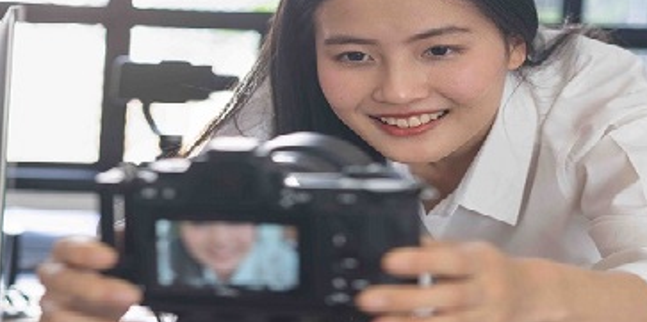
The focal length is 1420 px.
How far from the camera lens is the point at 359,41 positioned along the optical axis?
1317mm

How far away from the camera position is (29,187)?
351 centimetres

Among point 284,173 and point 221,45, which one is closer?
point 284,173

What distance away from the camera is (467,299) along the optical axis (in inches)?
34.4

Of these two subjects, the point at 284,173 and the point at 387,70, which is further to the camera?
the point at 387,70

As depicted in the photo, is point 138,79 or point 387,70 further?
point 138,79

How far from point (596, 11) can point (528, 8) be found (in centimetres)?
232

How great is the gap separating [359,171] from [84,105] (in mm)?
2853

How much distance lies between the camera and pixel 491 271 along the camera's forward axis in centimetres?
89

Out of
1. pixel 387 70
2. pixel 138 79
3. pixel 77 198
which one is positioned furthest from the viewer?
pixel 77 198

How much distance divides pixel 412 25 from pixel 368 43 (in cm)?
4

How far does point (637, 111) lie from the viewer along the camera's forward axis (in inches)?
55.3

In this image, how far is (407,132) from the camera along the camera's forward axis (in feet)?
4.43

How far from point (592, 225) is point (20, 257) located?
3.66ft

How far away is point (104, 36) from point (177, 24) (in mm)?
183

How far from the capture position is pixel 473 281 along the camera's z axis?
877 millimetres

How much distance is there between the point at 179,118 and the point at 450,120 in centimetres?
103

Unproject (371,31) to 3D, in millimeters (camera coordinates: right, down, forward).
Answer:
(44, -120, 1310)

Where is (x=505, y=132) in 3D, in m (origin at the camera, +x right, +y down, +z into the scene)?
(0.19, -0.03, 1.49)

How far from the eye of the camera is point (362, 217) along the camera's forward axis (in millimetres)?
819

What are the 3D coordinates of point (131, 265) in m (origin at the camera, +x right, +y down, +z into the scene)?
(-0.12, 0.06, 0.87)

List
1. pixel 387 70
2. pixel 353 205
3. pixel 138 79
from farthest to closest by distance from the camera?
pixel 138 79, pixel 387 70, pixel 353 205

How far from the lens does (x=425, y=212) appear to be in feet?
5.09
